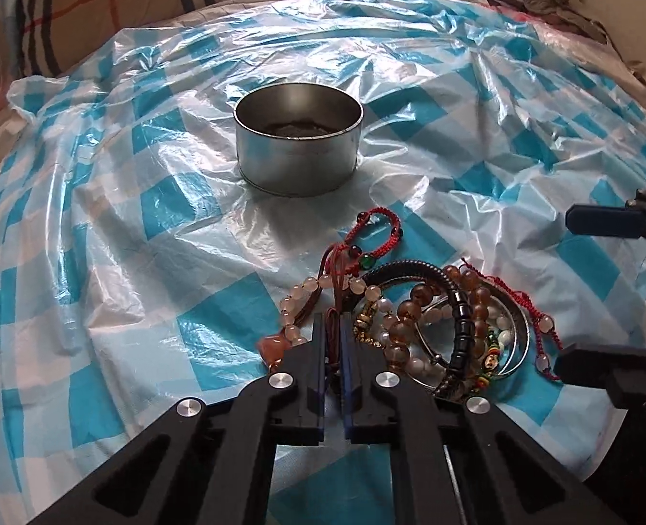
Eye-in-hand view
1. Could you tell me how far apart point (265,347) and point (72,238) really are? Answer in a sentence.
As the crow flies, point (265,347) to point (72,238) is 19.2cm.
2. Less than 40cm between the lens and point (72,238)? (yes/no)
yes
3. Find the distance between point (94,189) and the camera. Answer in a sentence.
The image puts point (94,189) at a depth of 19.7cm.
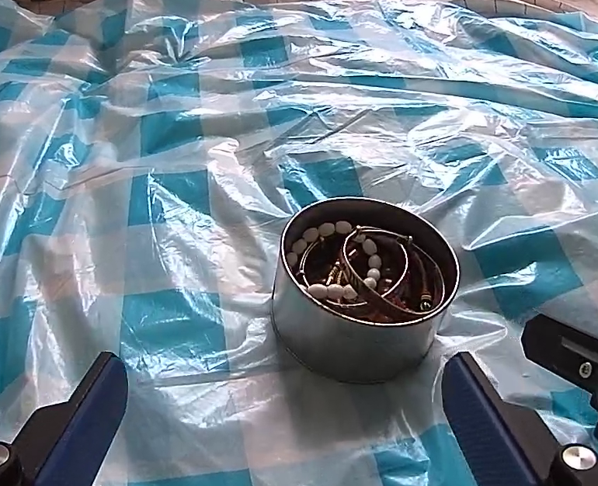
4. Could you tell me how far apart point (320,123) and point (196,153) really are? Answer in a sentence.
As the crow flies, point (320,123) to point (196,153) is 10.6cm.
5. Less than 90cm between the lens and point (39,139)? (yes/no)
yes
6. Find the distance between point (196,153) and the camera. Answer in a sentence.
The image puts point (196,153) at a depth of 37.1cm.
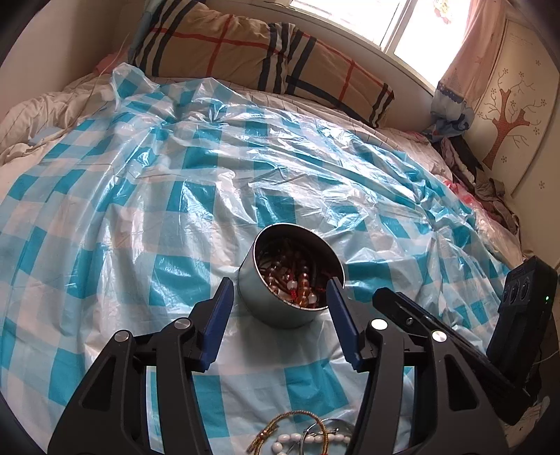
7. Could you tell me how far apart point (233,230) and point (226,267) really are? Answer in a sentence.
As the crow flies, point (233,230) to point (226,267) is 4.9cm.
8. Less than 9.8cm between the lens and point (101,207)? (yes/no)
no
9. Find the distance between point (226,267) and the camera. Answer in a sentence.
The image puts point (226,267) at a depth of 21.4cm.
